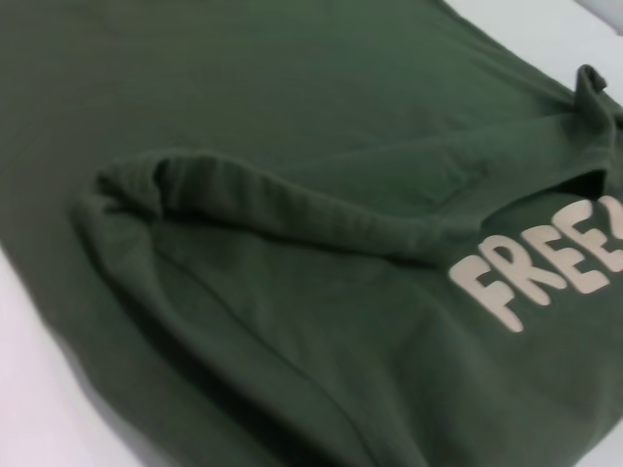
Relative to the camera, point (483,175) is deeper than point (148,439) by 21.0 cm.
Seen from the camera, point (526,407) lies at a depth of 26.6 cm.
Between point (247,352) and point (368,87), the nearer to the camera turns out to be point (247,352).
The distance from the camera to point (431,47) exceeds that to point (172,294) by 30.6 cm.
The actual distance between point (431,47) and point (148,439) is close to 45.2 cm.
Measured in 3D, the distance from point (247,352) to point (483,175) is 24.6 cm.
